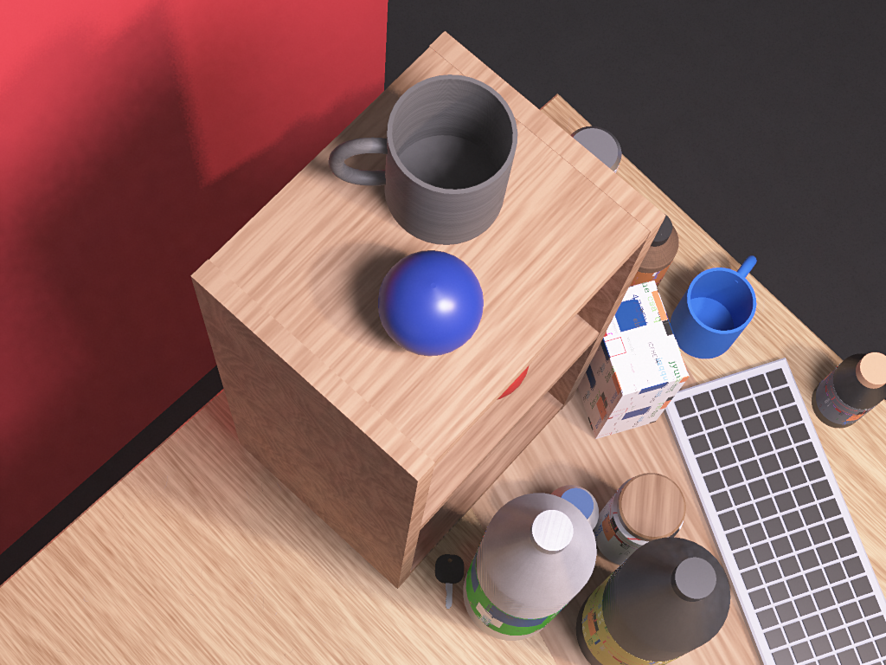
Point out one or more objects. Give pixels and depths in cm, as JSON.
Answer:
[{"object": "bottle", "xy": [655, 605], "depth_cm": 114.8}, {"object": "ball", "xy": [430, 303], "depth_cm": 93.6}]

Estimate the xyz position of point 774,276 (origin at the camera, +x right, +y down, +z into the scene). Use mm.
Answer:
(525, -88, 2431)

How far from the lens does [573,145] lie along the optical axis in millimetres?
1044

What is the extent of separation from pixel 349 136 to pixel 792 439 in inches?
24.41

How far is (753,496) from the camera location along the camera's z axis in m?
1.436

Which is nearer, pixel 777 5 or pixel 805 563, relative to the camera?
pixel 805 563

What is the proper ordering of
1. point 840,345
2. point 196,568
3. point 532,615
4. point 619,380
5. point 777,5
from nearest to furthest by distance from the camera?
point 532,615
point 619,380
point 196,568
point 840,345
point 777,5

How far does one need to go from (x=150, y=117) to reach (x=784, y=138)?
1296mm

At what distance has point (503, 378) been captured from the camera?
0.991 metres

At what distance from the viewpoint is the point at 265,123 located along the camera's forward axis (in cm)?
176.6

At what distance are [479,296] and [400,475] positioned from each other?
132 millimetres

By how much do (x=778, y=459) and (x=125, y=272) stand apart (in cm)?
78.6

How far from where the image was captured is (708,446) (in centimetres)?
144.7

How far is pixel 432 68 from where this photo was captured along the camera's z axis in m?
1.056

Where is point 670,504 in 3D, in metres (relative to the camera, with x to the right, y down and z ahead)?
(0.194, 0.146, 1.309)

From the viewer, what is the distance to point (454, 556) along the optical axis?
1.416 meters

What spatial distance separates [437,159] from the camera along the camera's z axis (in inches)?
40.61

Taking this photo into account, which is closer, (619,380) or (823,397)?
(619,380)
